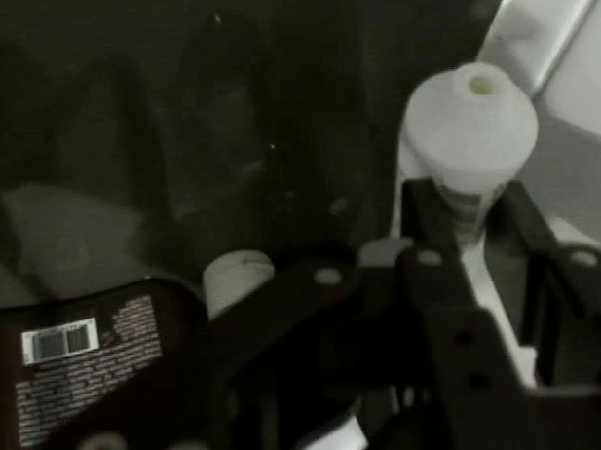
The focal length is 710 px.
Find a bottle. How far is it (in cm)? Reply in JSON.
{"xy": [469, 119], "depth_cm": 14.3}
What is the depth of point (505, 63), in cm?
22.6
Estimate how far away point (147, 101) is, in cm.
20.6
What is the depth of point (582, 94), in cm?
19.4
